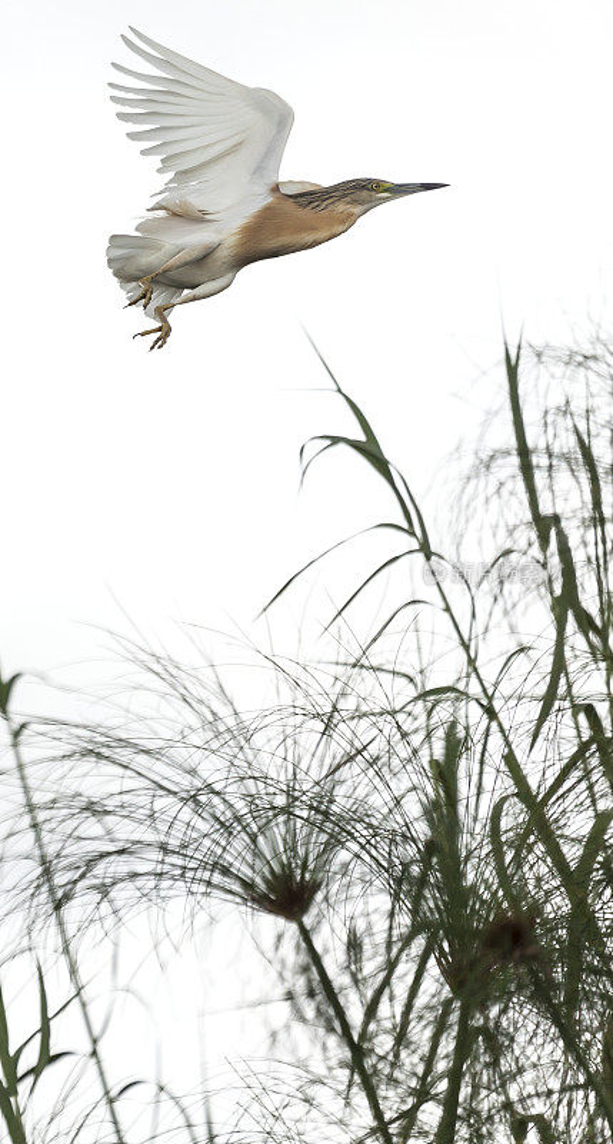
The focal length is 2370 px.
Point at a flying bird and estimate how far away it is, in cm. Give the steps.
Pixel: (219, 186)
Endpoints: (133, 29), (256, 260)
Size in the image = sqrt((256 - 133)^2 + (260 - 29)^2) = 262 px
Actual size: about 31.0 cm
Distance = focal length * actual size / size in the image = 2370 * 31.0 / 262 = 280.4 cm
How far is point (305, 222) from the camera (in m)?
2.826
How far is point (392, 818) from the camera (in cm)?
219.4
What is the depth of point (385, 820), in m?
2.198
